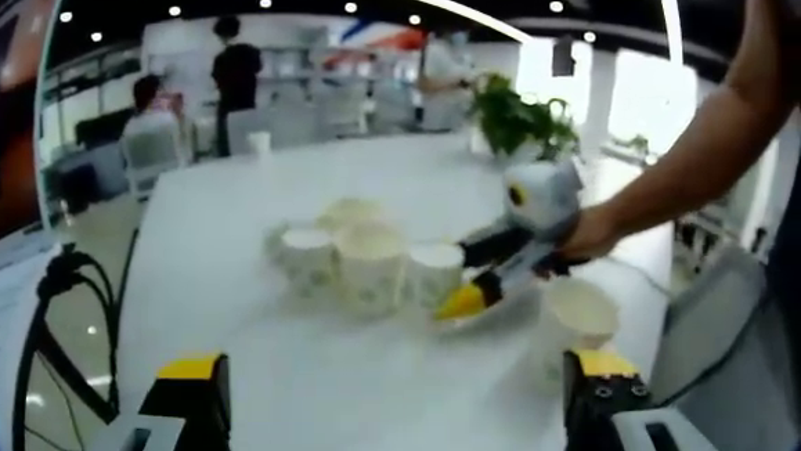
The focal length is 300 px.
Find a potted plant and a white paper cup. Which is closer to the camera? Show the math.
Potted plant: pixel (513, 125), depth ≈ 80.4 cm
White paper cup: pixel (433, 267), depth ≈ 25.6 cm
Comparison: 25.6 < 80.4
Closer: white paper cup
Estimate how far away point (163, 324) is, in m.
0.256
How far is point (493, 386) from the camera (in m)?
0.226
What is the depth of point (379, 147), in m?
1.092
